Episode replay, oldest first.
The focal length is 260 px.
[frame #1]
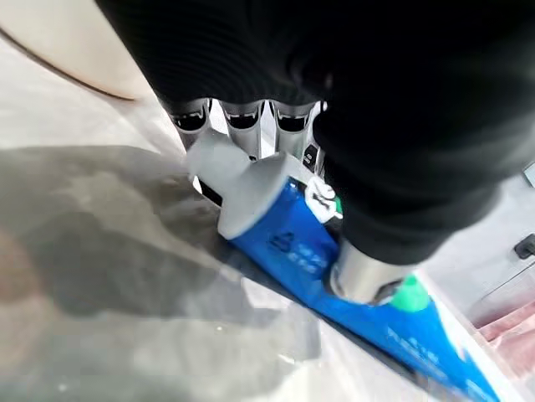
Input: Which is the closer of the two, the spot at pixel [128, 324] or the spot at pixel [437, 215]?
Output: spot at pixel [437, 215]
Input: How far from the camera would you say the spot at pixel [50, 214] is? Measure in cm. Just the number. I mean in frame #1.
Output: 10.6
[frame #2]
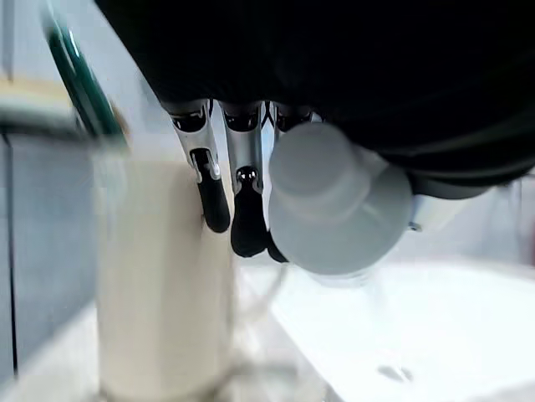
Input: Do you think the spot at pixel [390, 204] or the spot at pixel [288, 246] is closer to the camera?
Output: spot at pixel [390, 204]
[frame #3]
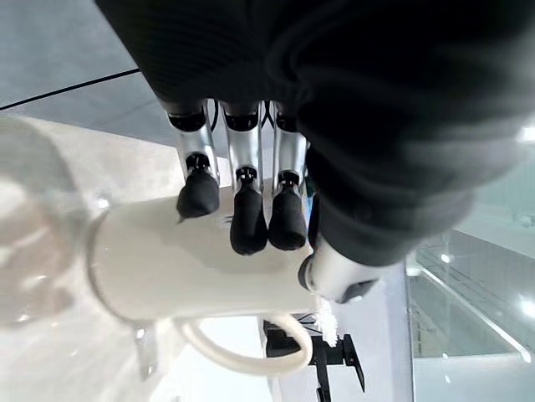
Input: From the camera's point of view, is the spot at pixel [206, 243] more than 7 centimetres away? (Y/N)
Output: Y
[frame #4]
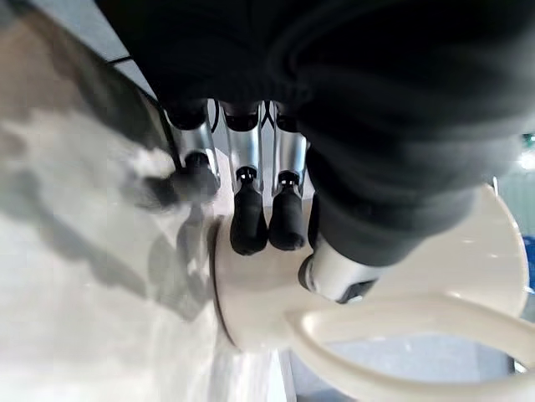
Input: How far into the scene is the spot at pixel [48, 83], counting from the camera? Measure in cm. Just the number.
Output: 6.2
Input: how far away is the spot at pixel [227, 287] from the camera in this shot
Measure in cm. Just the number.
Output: 15.8
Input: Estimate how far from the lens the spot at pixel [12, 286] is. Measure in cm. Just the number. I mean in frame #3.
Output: 10.5
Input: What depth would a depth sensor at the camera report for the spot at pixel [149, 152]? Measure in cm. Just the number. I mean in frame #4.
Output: 10.4
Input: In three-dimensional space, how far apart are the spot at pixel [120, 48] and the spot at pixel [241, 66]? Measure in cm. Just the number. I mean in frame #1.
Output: 14.7
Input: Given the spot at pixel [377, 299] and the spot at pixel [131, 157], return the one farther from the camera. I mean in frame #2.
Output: spot at pixel [377, 299]
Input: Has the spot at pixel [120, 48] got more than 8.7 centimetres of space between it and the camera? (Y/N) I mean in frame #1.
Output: Y
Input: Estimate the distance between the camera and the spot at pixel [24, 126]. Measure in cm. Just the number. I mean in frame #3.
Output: 12.4
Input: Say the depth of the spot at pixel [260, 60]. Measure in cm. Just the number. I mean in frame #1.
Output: 6.3
